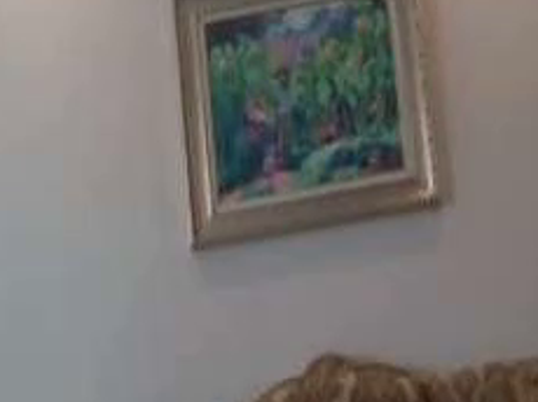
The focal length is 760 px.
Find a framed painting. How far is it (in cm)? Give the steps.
Pixel: (302, 61)
Endpoints: (184, 111), (426, 83)
Size in pixels = sqrt((426 - 184)**2 + (111 - 83)**2) = 244 px
Physical size ~ 77.0 cm
Depth = focal length * physical size / size in pixels = 760 * 77.0 / 244 = 239.8 cm
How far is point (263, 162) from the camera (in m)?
2.410
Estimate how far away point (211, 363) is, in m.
2.336
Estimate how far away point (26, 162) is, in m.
2.447
